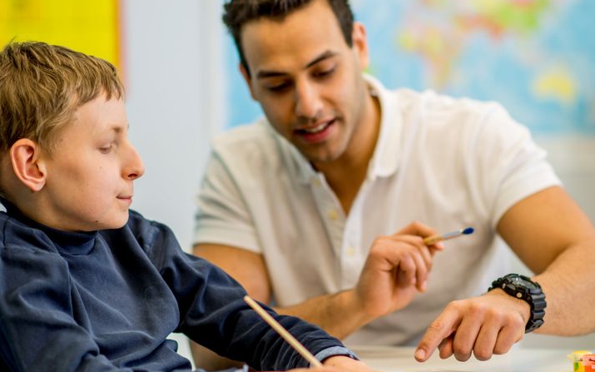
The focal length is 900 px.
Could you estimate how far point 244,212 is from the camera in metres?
1.97

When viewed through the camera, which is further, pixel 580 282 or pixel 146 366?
pixel 580 282

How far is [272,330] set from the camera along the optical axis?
1.23m

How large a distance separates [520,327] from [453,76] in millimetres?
1948

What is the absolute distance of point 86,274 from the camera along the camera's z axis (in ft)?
3.80

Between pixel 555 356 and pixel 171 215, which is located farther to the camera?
pixel 171 215

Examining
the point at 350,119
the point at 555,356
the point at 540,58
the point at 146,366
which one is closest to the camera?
the point at 146,366

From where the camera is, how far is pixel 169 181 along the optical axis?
3200 mm

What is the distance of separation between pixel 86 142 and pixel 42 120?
61 mm

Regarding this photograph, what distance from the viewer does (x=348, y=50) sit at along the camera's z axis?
188cm

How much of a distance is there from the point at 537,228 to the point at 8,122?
1.04 metres

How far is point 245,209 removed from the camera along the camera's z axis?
1972 mm

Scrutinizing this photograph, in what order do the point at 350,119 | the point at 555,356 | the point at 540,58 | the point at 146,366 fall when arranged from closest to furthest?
the point at 146,366 < the point at 555,356 < the point at 350,119 < the point at 540,58

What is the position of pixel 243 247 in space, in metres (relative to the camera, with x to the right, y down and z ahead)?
(-0.12, 0.13, 1.93)

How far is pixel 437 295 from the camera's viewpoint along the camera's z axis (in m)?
1.88

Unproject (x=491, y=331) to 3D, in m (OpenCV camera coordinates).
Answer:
(0.25, 0.19, 1.16)

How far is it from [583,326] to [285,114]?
72 centimetres

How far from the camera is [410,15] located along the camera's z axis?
121 inches

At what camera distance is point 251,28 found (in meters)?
1.85

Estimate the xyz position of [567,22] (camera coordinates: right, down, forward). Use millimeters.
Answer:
(896, -543, 2982)

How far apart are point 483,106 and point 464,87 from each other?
1.09 metres

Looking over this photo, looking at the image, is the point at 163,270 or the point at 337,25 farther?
the point at 337,25

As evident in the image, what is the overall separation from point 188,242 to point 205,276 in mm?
1943
